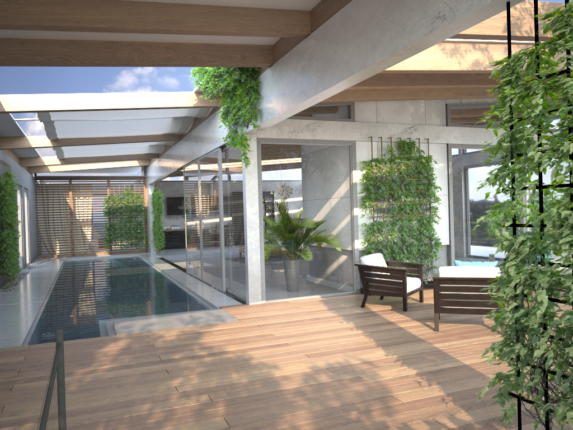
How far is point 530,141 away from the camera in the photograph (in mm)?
2887

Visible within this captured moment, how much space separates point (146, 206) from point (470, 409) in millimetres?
18316

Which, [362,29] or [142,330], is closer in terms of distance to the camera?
[362,29]

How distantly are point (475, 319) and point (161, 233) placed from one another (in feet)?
45.4

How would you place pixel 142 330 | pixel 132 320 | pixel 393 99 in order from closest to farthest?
1. pixel 142 330
2. pixel 132 320
3. pixel 393 99

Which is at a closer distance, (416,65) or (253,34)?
(253,34)

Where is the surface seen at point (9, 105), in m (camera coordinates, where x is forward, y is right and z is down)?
(7.75, -4.32, -1.71)

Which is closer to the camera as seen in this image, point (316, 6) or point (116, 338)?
point (316, 6)

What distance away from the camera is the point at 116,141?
40.5 ft

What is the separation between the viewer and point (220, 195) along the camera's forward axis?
30.6 feet

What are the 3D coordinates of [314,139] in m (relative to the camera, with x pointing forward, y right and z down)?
(8.32, 0.47, -1.26)

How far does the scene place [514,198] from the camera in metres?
3.07

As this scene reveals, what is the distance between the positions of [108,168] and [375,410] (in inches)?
720

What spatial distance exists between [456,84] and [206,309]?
5310mm

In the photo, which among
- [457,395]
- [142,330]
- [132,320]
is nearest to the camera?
[457,395]

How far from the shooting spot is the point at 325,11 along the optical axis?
5170 millimetres

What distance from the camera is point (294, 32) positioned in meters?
5.44

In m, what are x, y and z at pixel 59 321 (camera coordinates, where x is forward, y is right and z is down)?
(7.48, -3.43, 1.60)

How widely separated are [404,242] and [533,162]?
240 inches

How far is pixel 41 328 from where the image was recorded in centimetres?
698

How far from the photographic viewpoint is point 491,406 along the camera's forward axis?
3583 millimetres

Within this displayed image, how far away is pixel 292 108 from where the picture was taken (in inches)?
238

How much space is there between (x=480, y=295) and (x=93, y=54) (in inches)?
207
